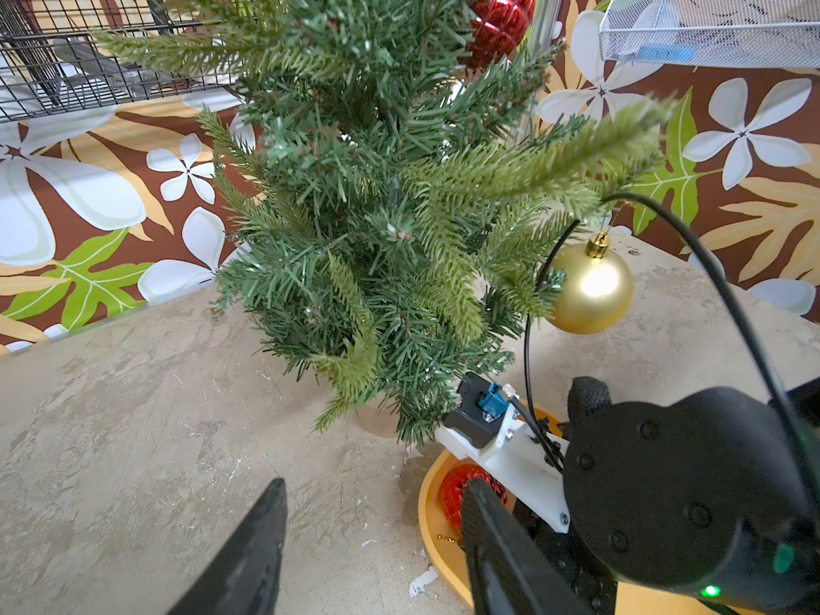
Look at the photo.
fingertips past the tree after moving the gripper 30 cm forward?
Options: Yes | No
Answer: Yes
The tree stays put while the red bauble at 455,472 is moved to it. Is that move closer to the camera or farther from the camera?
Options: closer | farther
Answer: closer
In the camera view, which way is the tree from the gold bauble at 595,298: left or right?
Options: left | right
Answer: left
